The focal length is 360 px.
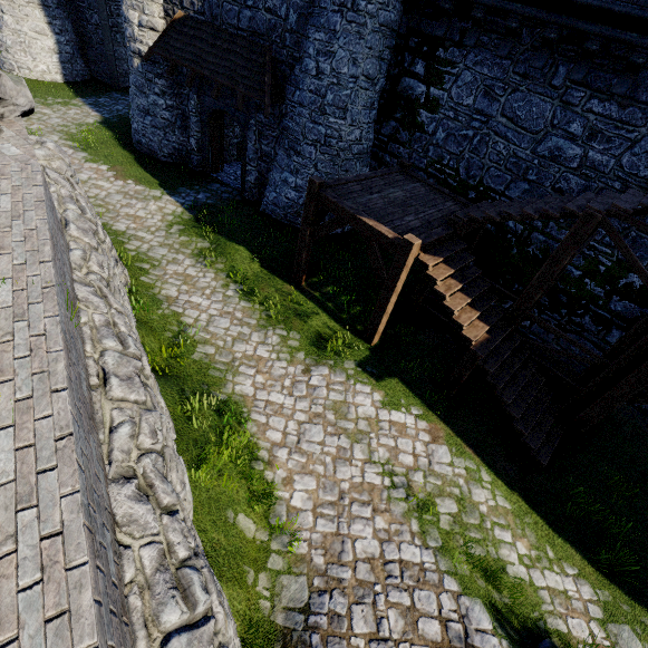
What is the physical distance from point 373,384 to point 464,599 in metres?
4.37

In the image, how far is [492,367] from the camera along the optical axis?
25.4 ft

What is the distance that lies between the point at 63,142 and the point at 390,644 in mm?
20346

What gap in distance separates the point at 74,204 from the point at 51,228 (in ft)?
8.51

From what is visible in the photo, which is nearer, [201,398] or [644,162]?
[201,398]

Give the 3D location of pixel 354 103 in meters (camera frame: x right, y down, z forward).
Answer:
(0.91, -6.64, 10.92)

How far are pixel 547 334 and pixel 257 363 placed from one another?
30.6 feet

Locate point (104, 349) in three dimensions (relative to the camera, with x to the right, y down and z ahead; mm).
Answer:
(-2469, 294, 4033)

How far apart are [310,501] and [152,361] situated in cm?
436

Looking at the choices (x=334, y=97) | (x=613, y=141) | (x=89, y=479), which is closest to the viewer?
(x=89, y=479)

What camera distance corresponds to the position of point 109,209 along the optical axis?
501 inches

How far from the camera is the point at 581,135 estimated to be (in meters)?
9.10

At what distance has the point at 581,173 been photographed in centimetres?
938

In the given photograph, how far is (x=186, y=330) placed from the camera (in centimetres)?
883

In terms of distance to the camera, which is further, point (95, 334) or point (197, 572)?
point (95, 334)

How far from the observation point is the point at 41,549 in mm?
1775

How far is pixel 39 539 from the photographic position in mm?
1803

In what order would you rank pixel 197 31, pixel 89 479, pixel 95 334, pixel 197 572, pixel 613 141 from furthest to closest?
pixel 197 31, pixel 613 141, pixel 95 334, pixel 197 572, pixel 89 479

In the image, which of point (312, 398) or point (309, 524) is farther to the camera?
point (312, 398)

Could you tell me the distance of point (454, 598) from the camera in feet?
17.6

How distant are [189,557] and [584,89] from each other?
12.2 m

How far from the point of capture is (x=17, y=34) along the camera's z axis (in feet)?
63.0

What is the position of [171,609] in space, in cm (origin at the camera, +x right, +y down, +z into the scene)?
(-111, 207, 254)
